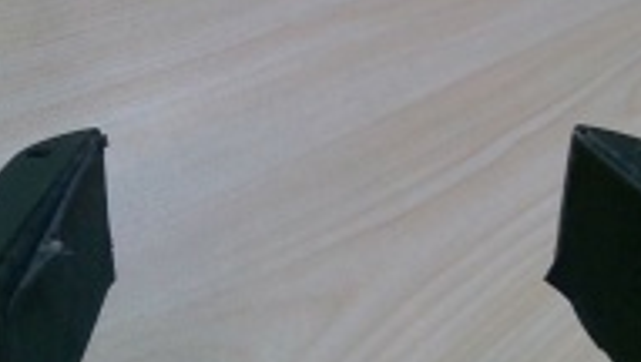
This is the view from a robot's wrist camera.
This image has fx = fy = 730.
Is pixel <337, 65> located more distant from the camera compared to pixel <350, 279>?
A: Yes
B: No
Answer: A
Is pixel <511, 88> located more distant from the camera compared to pixel <243, 72>?
A: No
B: Yes
Answer: B
Is pixel <552, 105> located more distant from the camera compared to pixel <431, 350>?
A: Yes
B: No
Answer: A
Check whether the distance from the camera to pixel <448, 273> is below 18 inches.
A: No
B: Yes
Answer: B
Judging from the image, how far is pixel <431, 350> from pixel <511, 88>?
A: 7 inches
B: 4 inches
C: 12 inches
Answer: B
